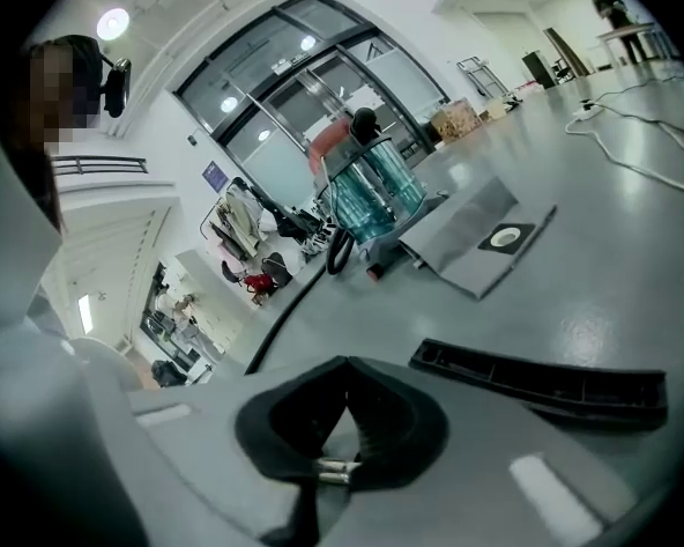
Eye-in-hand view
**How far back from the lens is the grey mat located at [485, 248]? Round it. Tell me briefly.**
Measured from the camera, the grey mat located at [485, 248] is 29 centimeters away.

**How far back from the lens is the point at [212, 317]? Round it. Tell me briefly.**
Measured from the camera, the point at [212, 317] is 253 centimeters away.

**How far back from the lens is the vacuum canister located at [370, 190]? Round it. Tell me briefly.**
Measured from the camera, the vacuum canister located at [370, 190] is 44 centimeters away.

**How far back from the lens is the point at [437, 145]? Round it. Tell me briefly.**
Measured from the camera, the point at [437, 145] is 229 centimeters away.

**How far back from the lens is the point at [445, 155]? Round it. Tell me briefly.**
Measured from the camera, the point at [445, 155] is 144 centimeters away.

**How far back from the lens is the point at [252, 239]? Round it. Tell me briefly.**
Measured from the camera, the point at [252, 239] is 213 centimeters away.

